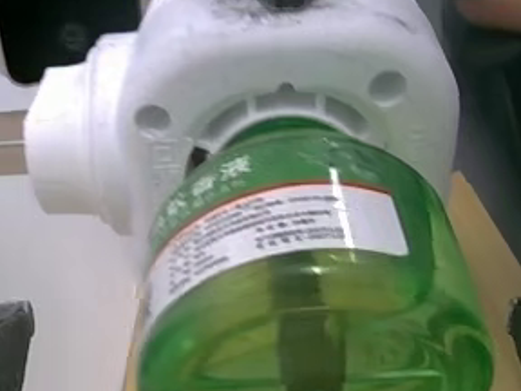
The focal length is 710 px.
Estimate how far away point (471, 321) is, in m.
0.093
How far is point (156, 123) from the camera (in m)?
0.116
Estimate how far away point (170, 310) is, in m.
0.091
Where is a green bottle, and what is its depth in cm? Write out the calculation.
Pixel: (315, 350)
Edges: (149, 302), (476, 302)
Size in the image = 476 - 149 = 327 px
Real size ~ 4.4 cm
Distance = focal length * real size / size in the image = 710 * 4.4 / 327 = 9.6 cm
